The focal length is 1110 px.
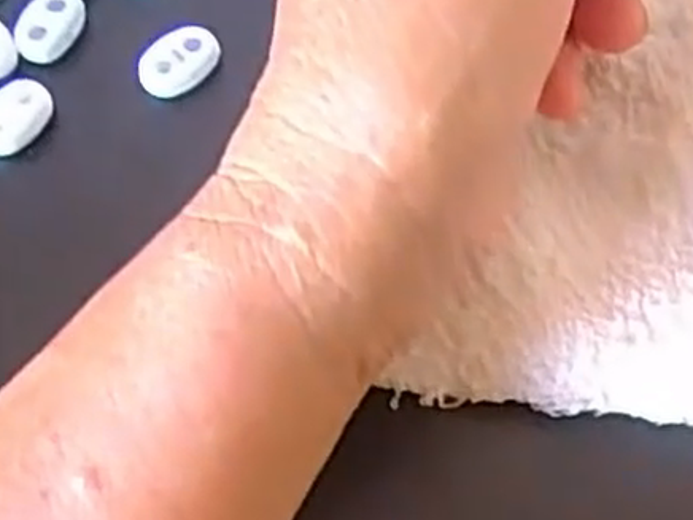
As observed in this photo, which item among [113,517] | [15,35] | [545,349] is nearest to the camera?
[113,517]

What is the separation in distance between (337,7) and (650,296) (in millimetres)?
97

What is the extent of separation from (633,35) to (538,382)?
8.2cm

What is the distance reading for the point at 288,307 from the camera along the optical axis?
0.19m

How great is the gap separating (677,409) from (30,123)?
17.4 centimetres

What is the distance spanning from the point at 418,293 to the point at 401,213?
0.070 ft

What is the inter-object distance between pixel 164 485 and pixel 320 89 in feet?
0.24

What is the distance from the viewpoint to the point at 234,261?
189 millimetres

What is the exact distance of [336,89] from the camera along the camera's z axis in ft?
0.63

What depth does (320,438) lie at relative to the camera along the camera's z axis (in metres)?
0.21

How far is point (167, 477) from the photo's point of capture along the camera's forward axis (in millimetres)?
187

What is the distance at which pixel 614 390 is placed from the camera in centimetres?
23.9

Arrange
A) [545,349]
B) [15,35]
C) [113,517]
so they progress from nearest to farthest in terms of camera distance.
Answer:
[113,517] < [545,349] < [15,35]

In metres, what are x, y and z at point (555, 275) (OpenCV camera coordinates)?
(0.046, 0.004, 0.245)

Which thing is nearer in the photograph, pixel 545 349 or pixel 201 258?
pixel 201 258

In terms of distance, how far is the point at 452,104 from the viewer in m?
0.19

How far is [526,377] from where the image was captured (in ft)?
0.79

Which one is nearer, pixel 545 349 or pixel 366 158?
pixel 366 158

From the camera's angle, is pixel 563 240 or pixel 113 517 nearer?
pixel 113 517

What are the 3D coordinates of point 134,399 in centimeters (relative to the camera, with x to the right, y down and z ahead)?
(-3.6, 2.4, 18.8)

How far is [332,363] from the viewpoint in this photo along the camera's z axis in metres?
0.20

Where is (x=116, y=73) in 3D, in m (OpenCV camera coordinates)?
(-0.062, -0.050, 0.304)

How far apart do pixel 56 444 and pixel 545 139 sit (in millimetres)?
139
